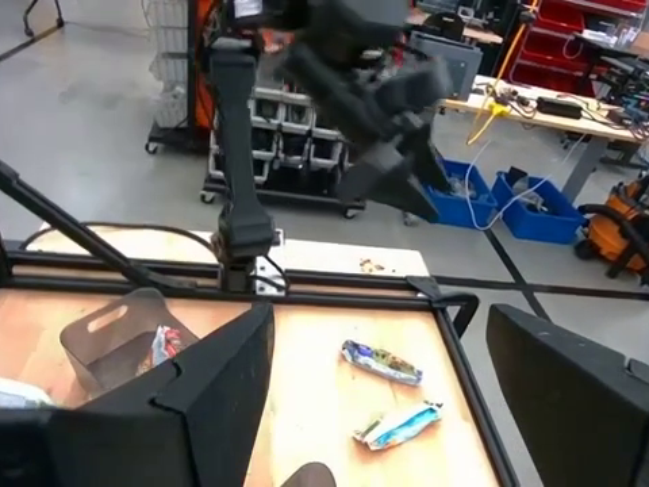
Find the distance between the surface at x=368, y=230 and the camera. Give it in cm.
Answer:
The surface at x=368, y=230 sits about 249.3cm away.
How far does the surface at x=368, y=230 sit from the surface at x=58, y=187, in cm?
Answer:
approx 165.2cm
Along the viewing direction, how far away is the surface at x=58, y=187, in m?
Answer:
2.303m or so.
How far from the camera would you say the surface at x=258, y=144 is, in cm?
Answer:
232.6cm, roughly.
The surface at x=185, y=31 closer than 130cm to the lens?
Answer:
no
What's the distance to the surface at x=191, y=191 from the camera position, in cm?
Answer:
Roughly 248.9cm.
